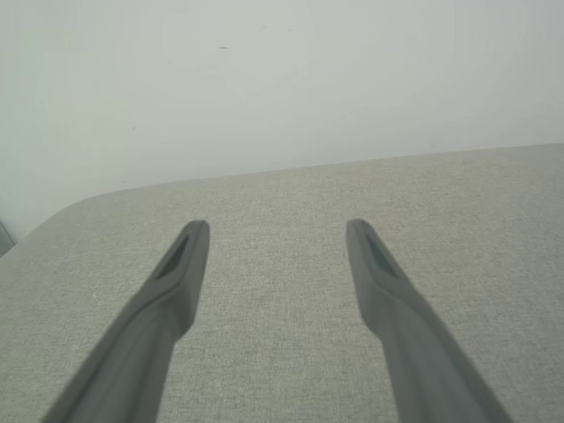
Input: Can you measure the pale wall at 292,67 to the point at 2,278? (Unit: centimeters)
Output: Straight line: 52.0 cm.
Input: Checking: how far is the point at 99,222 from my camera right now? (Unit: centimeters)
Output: Approximately 45.1 cm.
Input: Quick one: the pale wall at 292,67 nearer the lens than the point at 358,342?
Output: Nope.
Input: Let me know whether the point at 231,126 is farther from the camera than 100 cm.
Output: Nope.
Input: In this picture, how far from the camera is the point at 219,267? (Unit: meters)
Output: The depth is 0.318 m.
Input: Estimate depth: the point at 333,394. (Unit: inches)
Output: About 8.2 in from the camera.
